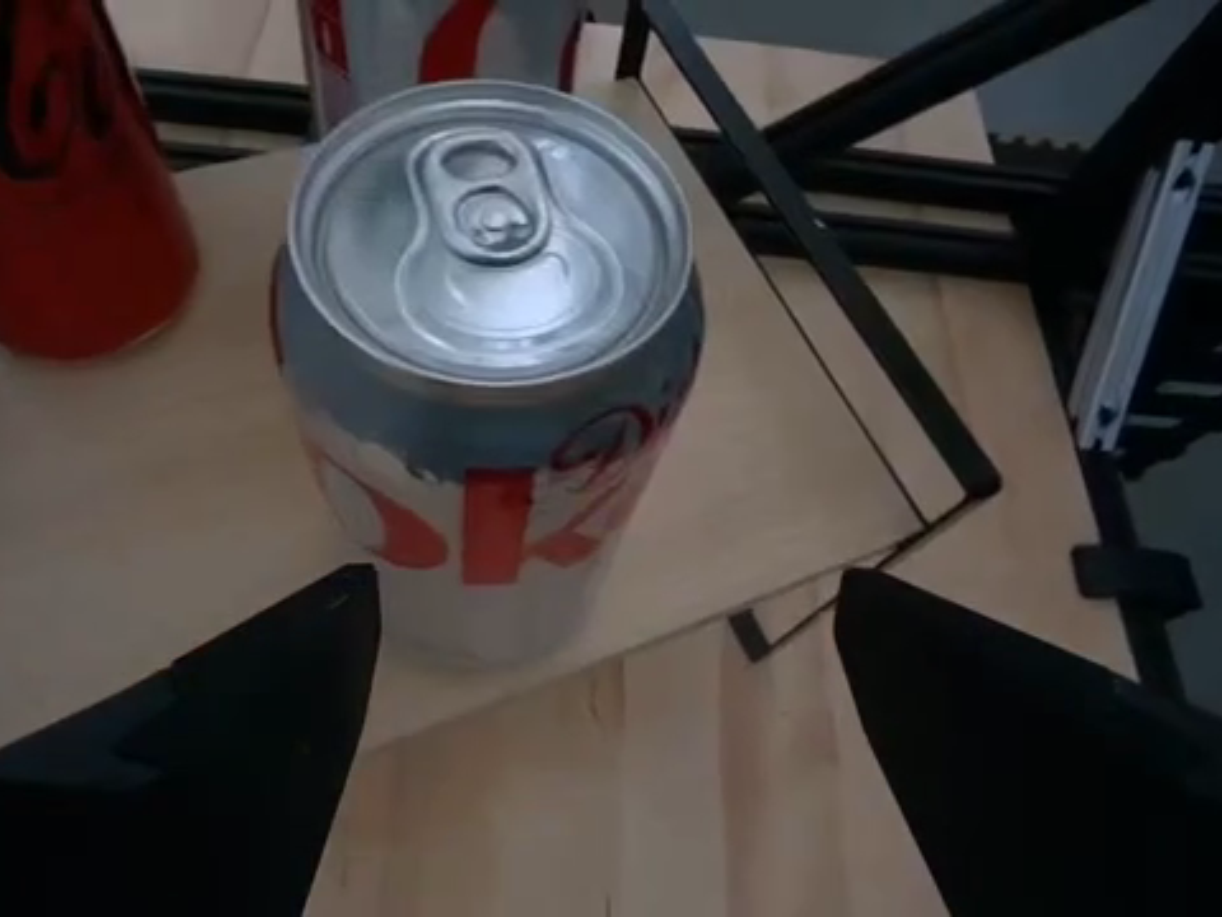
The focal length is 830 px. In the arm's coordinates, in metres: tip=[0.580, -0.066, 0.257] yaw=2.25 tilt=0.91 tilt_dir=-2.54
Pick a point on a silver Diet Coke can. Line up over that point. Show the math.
Silver Diet Coke can: pixel (484, 357)
Where the gripper would land: (507, 855)
Error right in the picture ≈ -0.019 m
Error up in the picture ≈ 0.021 m
Picture right, in the arm's axes = (cos(yaw), sin(yaw)) = (cos(2.25), sin(2.25)) = (-0.628, 0.778)
Picture up, in the arm's axes = (-sin(yaw), cos(yaw)) = (-0.778, -0.628)
Move = error right * picture right + error up * picture up = -0.019 * (-0.628, 0.778) + 0.021 * (-0.778, -0.628) = (-0.004, -0.028) m
New position = tip + move = (0.580, -0.066) + (-0.004, -0.028) = (0.576, -0.094) m
Distance to move = sqrt((-0.004)^2 + (-0.028)^2) = 0.028 m
Lined up to begin with (within 0.02 m)? 0.028 >= 0.02, so no
